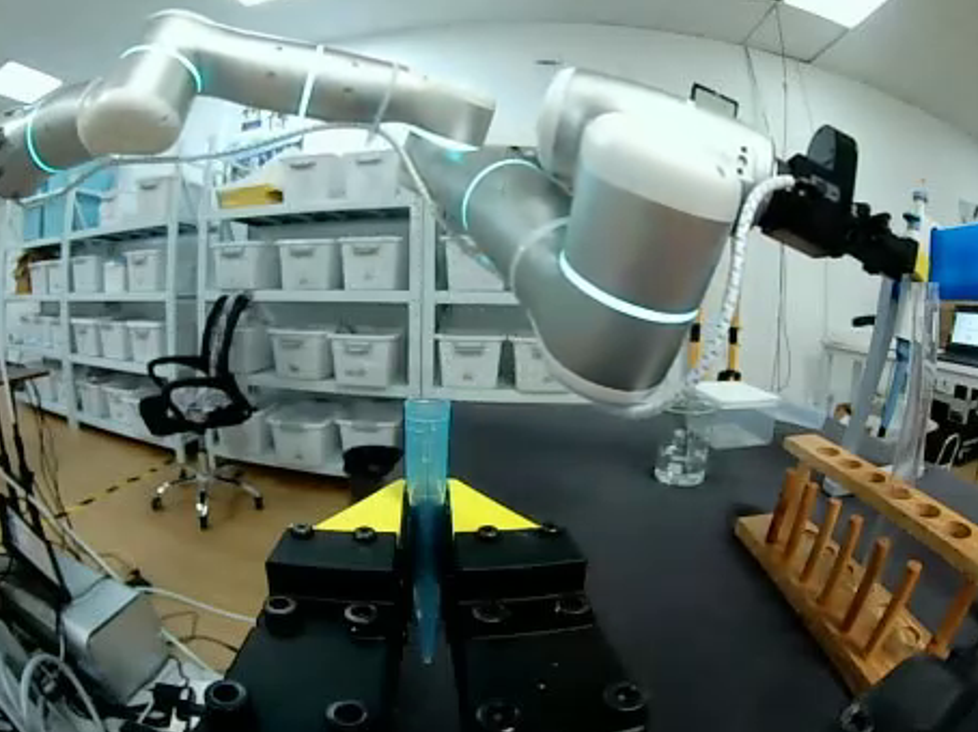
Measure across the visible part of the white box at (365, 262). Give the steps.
Actual size ≈ 28.5 cm
Endpoints: (343, 262), (406, 262)
Size in the image = 406 - 343 = 63 px
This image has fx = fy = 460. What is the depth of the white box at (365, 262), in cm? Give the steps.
Depth = focal length * actual size / size in the image = 460 * 28.5 / 63 = 208.1 cm
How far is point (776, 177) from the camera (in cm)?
25.0
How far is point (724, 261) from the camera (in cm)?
209.0
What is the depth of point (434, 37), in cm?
240.0
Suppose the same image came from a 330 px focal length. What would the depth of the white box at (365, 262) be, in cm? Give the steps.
Depth = focal length * actual size / size in the image = 330 * 28.5 / 63 = 149.3 cm
